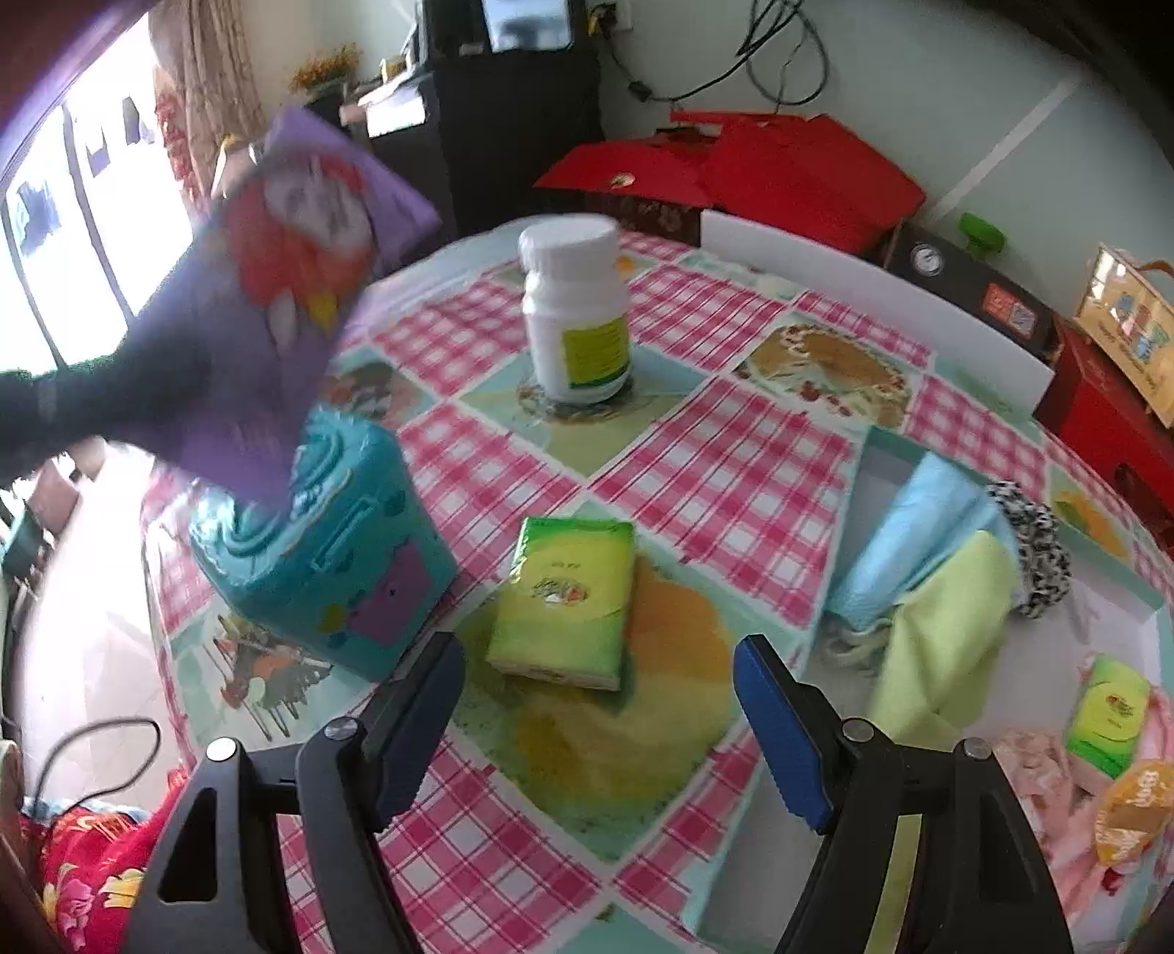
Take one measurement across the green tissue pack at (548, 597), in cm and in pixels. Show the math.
Physical size ≈ 5.1 cm
Endpoints: (496, 591), (631, 608)
Apparent size = sqrt((631 - 496)^2 + (608 - 591)^2) = 136 px
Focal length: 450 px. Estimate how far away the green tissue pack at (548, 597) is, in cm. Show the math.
Depth = focal length * physical size / apparent size = 450 * 5.1 / 136 = 16.9 cm
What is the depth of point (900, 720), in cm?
10.7
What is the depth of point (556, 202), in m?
0.635
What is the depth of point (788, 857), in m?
0.115
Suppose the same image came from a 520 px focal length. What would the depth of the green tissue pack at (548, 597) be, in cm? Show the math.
Depth = focal length * physical size / apparent size = 520 * 5.1 / 136 = 19.5 cm
